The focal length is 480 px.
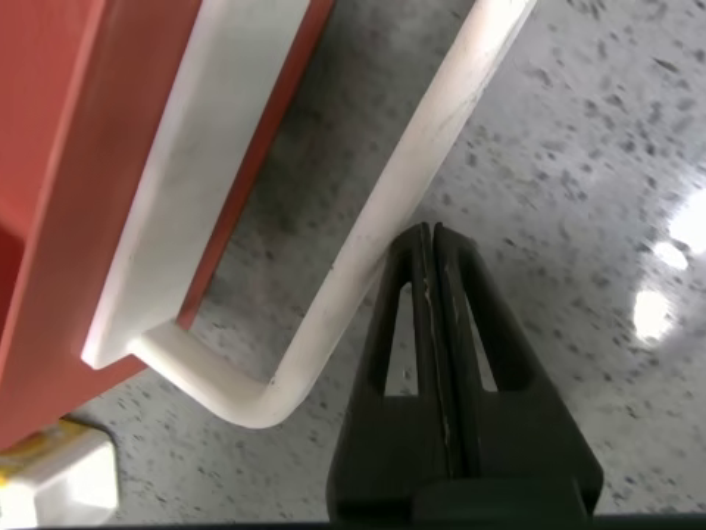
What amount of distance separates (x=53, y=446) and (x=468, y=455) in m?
0.199

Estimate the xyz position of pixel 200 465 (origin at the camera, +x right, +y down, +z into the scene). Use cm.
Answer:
(-6.3, 8.3, 20.2)

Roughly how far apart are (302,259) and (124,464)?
0.135 meters

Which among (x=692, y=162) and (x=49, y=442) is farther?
(x=49, y=442)

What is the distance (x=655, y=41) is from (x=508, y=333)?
0.090 metres

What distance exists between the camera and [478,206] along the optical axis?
0.139m

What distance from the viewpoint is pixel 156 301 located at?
134 mm

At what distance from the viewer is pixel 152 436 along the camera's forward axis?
208 millimetres

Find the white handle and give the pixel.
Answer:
(369,265)

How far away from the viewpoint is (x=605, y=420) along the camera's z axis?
139mm

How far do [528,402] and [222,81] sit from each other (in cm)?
8.9

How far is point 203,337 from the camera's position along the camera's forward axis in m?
0.187

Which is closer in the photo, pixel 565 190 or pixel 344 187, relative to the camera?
pixel 565 190

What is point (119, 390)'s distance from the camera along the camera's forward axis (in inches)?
8.25

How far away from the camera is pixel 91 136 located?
91 mm

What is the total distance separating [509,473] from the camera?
2.44 inches

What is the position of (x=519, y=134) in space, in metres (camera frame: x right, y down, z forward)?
(0.047, -0.037, 0.131)

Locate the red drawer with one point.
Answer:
[62, 192]

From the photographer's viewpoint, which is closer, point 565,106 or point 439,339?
point 439,339
